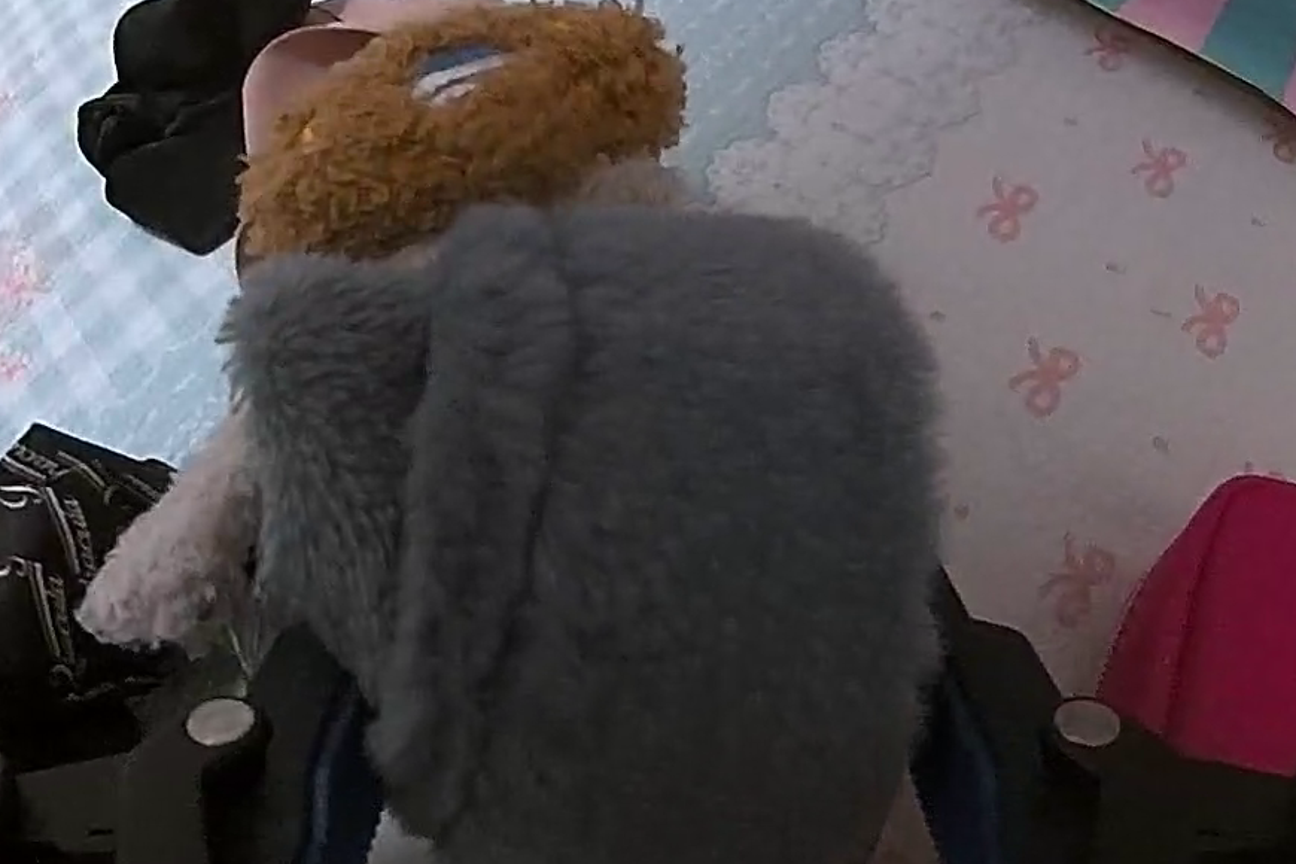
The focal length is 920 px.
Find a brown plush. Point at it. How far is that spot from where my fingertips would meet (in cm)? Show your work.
Where the fingertips would meet: pixel (653, 563), depth ≈ 12.9 cm
Brown plush: pixel (365, 173), depth ≈ 11.3 cm
Ahead = object depth - fingertip depth = 11.3 - 12.9 = -1.6 cm
Right of the fingertips ≈ -3.7 cm
Down from the fingertips ≈ -5.4 cm
Straight-line distance = √(ahead² + right² + down²) = √((-1.6)² + (-3.7)² + (-5.4)²) = 6.7 cm
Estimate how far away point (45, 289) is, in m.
0.19
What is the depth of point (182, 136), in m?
0.18
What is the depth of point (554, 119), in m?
0.12
